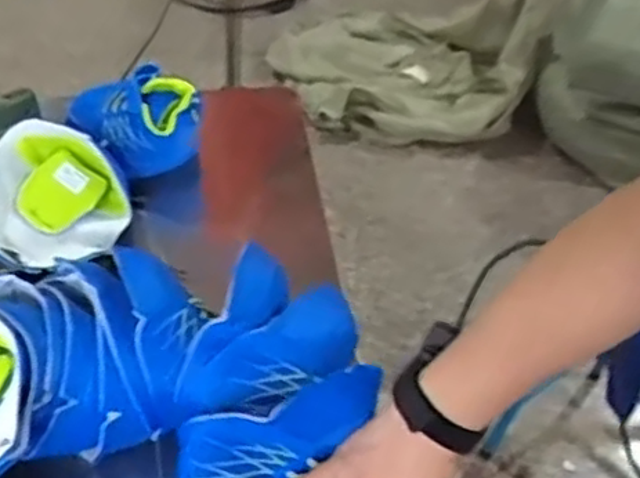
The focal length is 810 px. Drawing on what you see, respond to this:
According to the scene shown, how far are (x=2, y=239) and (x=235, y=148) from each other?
0.403m

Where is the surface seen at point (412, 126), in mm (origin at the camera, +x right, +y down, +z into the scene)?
(257, -316, 2316)

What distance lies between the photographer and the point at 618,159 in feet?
6.650

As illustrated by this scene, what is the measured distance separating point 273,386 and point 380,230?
4.733ft

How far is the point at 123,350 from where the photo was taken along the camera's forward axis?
2.020 ft

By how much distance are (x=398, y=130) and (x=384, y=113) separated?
0.067 meters

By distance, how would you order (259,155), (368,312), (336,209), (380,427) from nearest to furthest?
(380,427)
(259,155)
(368,312)
(336,209)

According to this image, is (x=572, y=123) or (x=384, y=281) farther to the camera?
(x=572, y=123)

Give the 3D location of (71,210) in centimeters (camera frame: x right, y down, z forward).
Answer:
(-27.7, -3.2, 87.7)

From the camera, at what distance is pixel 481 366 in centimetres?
51.5

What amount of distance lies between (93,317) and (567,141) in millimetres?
1739

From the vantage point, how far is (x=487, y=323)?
510mm

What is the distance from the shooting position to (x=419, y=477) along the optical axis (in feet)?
1.942

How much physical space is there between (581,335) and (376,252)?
1.494 m

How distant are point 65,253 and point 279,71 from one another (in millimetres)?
1854

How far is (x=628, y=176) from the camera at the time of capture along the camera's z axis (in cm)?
200.7

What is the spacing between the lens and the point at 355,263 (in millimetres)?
1946

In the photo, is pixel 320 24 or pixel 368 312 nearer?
pixel 368 312

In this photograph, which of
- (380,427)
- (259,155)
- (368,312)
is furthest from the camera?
(368,312)

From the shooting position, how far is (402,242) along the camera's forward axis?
2020mm

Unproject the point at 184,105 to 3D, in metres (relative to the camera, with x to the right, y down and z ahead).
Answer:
(-0.162, -0.159, 0.954)

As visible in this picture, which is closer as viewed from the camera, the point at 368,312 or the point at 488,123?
the point at 368,312

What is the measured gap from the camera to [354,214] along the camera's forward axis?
206.7cm
